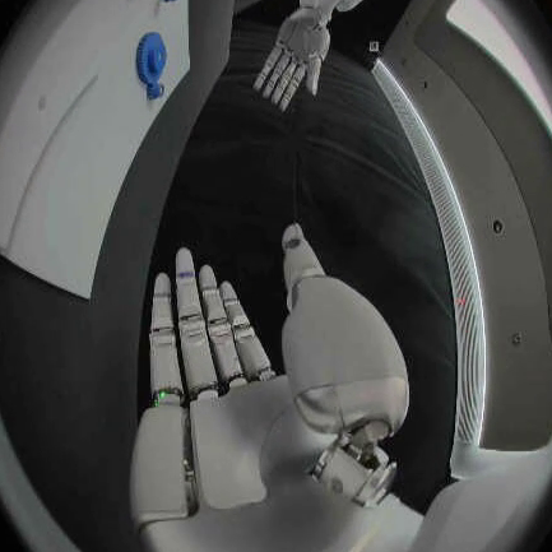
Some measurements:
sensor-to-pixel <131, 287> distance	0.227m
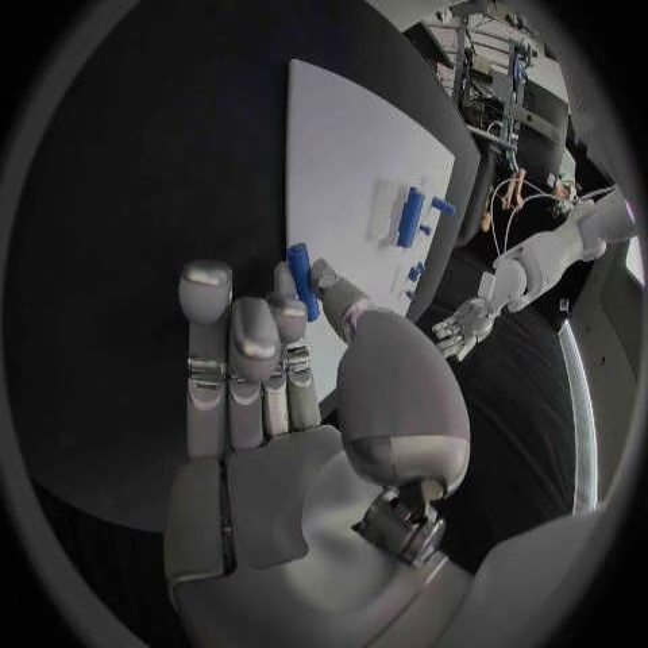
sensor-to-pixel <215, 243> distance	0.102m
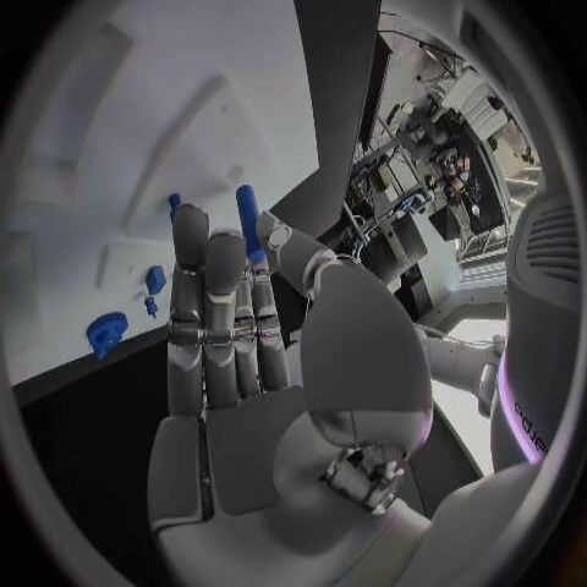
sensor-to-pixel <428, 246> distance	2.483m
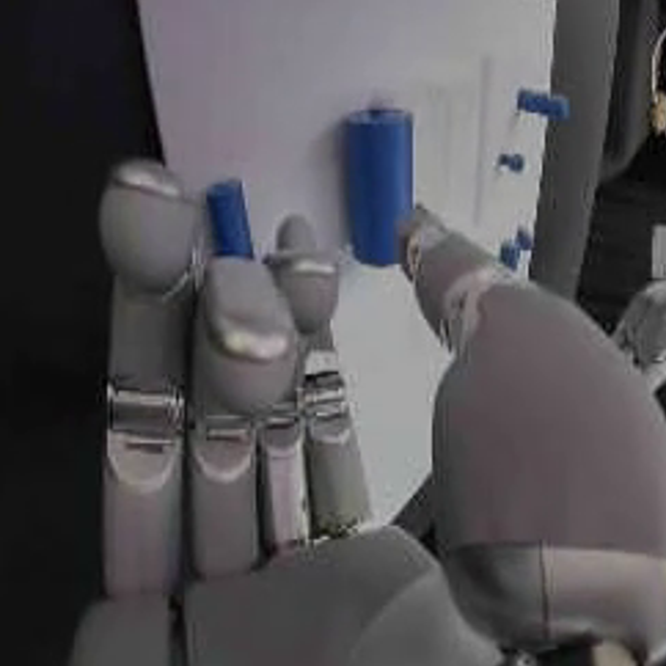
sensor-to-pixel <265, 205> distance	0.153m
